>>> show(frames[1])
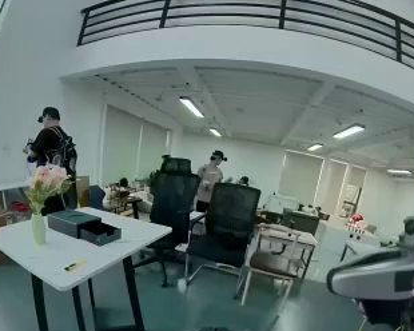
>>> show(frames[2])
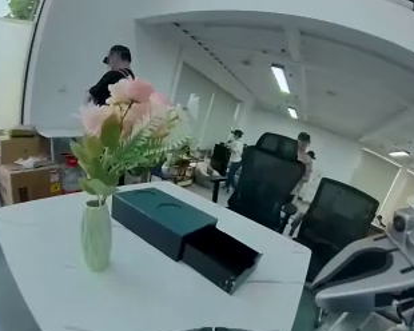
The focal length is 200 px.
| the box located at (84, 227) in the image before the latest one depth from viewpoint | 0.81m |
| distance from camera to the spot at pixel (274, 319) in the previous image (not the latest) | 1.30m |
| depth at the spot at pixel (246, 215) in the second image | 1.62m |
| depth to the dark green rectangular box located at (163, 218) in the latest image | 0.43m |
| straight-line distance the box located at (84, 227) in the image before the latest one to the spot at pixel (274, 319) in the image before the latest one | 1.60m |
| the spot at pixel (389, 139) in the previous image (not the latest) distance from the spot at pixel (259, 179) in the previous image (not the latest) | 3.27m |
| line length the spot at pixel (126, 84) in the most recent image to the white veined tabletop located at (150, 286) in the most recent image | 0.31m |
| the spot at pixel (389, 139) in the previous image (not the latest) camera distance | 3.65m |
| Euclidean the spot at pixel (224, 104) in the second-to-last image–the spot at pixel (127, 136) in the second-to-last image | 2.52m |
